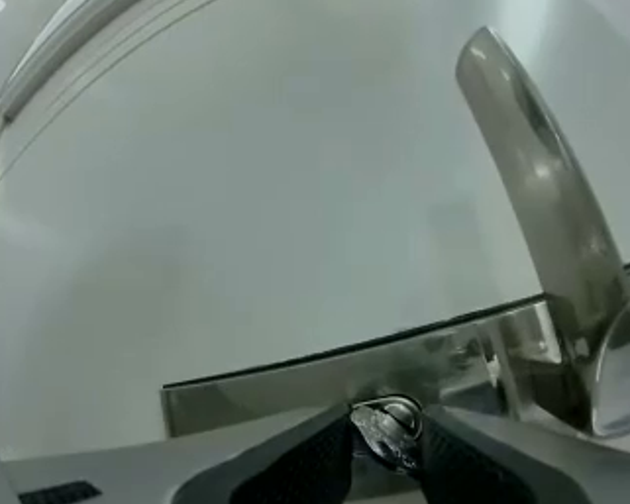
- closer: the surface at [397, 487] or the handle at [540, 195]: the handle at [540, 195]
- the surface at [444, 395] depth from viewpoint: 0.104m
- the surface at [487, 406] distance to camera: 0.094m
